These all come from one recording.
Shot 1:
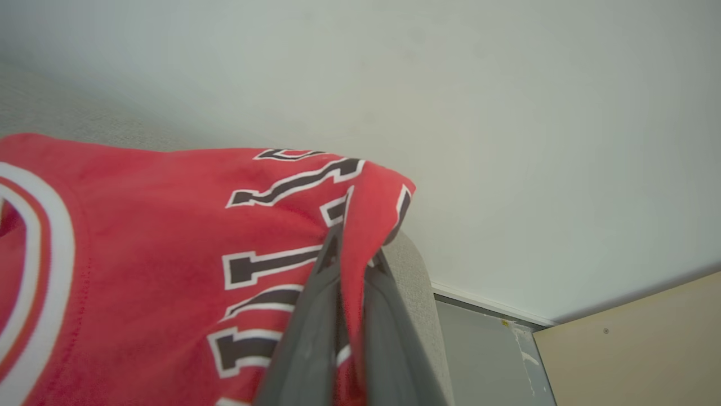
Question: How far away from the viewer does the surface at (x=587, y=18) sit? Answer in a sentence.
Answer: I'd estimate 10.5 inches.

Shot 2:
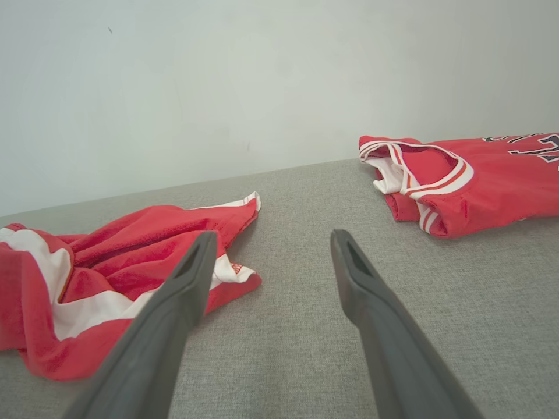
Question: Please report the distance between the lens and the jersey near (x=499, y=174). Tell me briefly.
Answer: Roughly 9.6 inches.

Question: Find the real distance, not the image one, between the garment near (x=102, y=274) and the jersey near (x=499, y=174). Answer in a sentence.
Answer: That's roughly 13.6 inches.

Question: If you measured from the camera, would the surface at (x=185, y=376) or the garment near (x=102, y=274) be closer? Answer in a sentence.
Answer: The surface at (x=185, y=376) is closer to the camera.

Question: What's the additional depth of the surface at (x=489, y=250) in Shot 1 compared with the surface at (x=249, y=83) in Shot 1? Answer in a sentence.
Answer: The surface at (x=489, y=250) in Shot 1 sits 8.9 inches further back.

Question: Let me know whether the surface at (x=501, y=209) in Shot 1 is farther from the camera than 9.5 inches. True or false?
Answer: true

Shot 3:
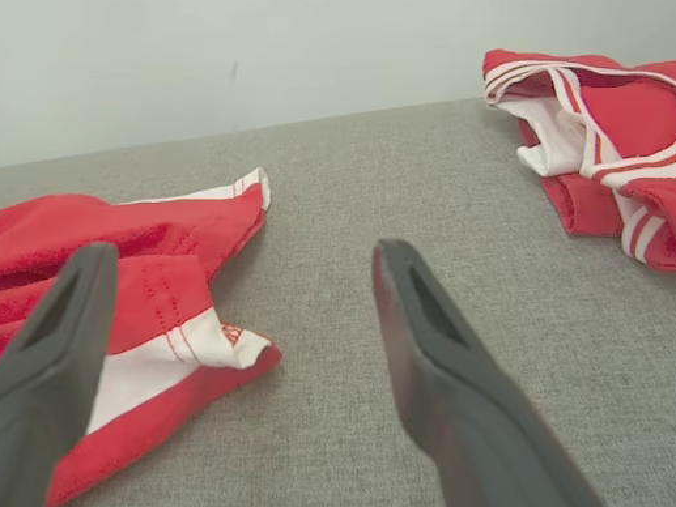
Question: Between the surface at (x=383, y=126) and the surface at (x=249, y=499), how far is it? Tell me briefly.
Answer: ~10.9 inches

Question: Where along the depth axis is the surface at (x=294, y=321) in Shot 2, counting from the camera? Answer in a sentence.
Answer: It's roughly 7.3 inches from the lens.

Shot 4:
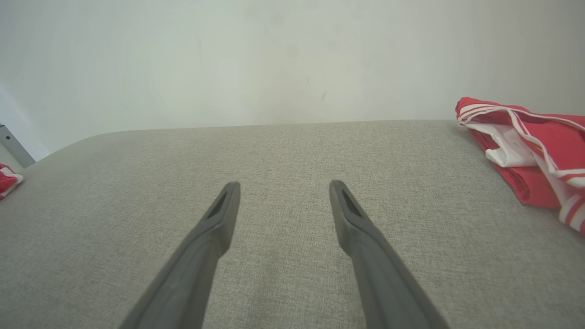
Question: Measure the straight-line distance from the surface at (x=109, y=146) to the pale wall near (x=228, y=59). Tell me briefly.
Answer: Best guess: 11.7 inches.

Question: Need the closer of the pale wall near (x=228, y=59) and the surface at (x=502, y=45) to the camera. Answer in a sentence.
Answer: The surface at (x=502, y=45) is closer.

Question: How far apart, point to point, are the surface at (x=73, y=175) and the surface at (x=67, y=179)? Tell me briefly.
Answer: Close to 0.4 inches.

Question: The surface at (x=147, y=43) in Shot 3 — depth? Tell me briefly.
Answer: Maybe 22.2 inches.

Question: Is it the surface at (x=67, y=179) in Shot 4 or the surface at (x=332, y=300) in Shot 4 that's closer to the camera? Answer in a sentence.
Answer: The surface at (x=332, y=300) in Shot 4 is closest.

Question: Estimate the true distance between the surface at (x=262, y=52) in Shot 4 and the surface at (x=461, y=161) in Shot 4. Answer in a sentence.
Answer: I get 16.6 inches.

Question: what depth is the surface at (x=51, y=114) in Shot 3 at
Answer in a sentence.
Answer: It's about 23.6 inches away.

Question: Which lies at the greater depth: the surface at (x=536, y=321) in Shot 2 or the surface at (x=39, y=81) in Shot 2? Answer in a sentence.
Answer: The surface at (x=39, y=81) in Shot 2 sits farther back.

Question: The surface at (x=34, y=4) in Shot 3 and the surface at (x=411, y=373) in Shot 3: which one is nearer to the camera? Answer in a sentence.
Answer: I'd say the surface at (x=411, y=373) in Shot 3.

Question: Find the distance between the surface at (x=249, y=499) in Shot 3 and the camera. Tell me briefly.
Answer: 7.6 inches, roughly.

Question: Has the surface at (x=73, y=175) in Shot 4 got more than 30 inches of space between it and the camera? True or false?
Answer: false

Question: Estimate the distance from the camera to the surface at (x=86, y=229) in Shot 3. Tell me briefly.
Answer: Around 9.8 inches.

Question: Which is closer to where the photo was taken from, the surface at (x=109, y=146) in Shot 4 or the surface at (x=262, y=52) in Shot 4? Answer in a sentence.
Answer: The surface at (x=109, y=146) in Shot 4 is nearer the lens.

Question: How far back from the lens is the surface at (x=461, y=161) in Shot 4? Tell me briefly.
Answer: 8.3 inches.

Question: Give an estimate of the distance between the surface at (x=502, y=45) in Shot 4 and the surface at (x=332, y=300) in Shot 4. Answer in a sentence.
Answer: They're about 19.9 inches apart.

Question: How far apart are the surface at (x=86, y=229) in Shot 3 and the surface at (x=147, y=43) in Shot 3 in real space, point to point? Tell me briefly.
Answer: ~14.6 inches

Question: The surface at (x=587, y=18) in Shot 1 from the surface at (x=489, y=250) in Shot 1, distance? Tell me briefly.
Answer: About 14.9 inches.

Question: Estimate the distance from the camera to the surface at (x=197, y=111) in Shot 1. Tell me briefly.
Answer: Close to 13.1 inches.

